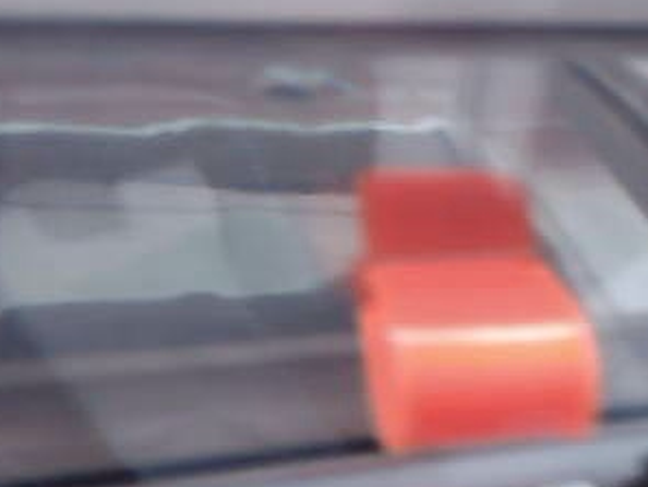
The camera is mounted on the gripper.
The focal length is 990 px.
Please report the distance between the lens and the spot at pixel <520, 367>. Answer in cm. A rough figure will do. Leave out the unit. 8
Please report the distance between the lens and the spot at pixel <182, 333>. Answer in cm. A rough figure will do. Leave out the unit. 8
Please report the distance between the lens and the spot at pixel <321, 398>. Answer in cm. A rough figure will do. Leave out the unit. 9
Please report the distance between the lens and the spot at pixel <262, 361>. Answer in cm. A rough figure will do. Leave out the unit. 9
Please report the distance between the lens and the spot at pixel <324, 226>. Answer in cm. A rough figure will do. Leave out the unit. 8
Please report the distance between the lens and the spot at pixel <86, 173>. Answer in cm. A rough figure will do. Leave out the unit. 8
